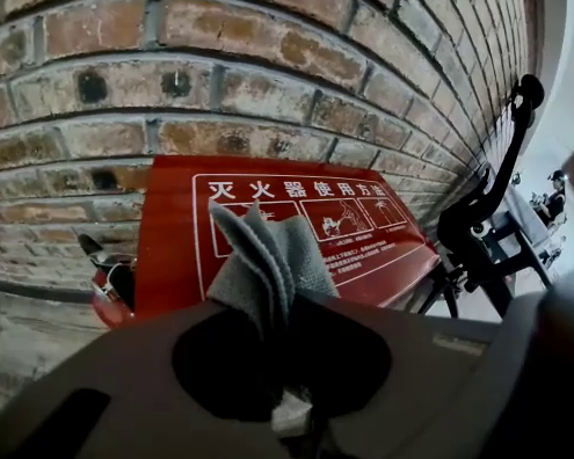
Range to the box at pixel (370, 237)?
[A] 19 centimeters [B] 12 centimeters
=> A
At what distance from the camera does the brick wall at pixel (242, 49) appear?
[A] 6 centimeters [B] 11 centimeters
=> B
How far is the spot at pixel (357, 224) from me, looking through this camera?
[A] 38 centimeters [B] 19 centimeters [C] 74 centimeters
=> B
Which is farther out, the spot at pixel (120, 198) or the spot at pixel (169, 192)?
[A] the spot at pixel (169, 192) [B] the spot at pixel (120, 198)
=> B
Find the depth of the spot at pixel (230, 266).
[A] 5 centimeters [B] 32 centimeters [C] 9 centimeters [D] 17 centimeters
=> C
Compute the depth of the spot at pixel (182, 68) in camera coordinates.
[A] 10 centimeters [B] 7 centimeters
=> A
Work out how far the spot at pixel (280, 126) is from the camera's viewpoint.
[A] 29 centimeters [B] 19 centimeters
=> B
